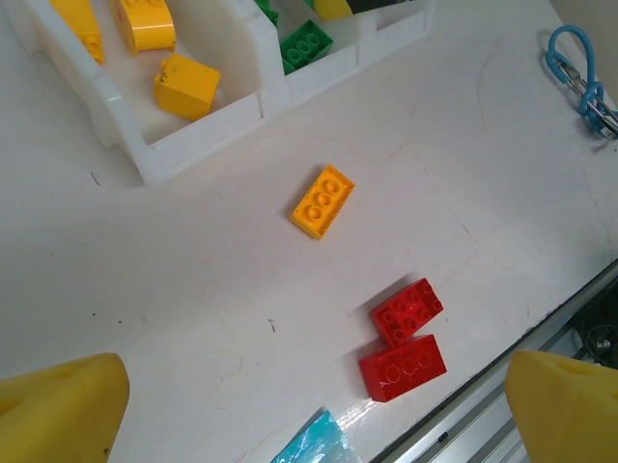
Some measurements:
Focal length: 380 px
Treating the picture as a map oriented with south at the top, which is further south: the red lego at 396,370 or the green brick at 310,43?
The green brick.

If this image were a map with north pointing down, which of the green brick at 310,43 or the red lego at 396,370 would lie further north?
The red lego.

